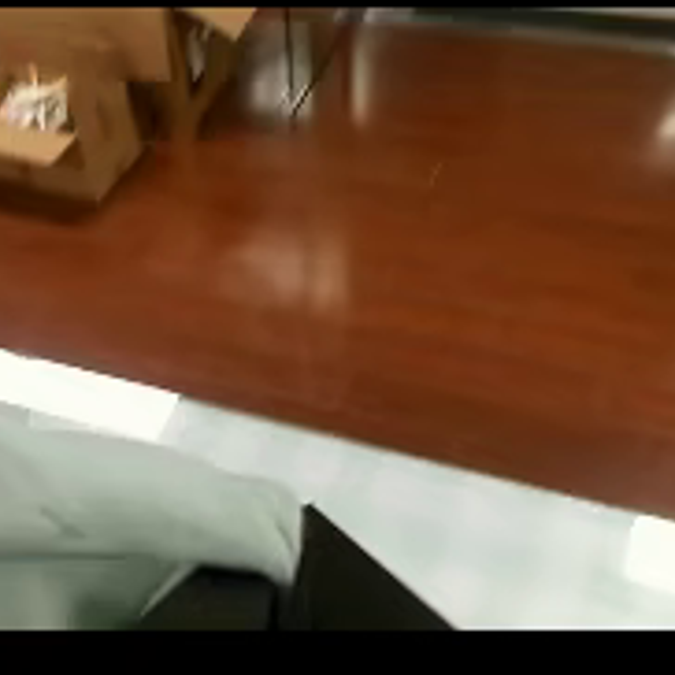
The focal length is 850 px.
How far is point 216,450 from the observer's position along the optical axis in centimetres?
79.2

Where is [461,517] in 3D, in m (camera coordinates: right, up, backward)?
(0.108, -0.157, -0.744)

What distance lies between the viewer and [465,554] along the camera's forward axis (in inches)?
28.35

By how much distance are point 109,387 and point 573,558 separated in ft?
1.525

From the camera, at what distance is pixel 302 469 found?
77.8 cm

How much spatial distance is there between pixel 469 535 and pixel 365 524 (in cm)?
8.9

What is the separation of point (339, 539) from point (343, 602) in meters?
0.030

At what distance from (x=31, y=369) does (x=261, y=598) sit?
2.577ft

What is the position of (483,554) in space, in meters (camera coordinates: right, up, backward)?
(0.123, -0.183, -0.720)

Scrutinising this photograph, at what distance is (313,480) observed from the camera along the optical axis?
769mm

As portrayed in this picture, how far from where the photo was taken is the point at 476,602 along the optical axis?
27.19 inches

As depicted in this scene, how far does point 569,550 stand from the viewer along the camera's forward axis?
2.371 ft

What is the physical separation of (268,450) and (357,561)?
25.18 inches

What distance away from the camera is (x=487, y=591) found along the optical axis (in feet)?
2.286

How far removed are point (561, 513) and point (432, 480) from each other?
114 mm

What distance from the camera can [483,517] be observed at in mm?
744

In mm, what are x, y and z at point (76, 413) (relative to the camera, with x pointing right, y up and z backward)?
(-259, -75, -824)

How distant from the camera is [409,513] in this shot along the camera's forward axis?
74.6 cm
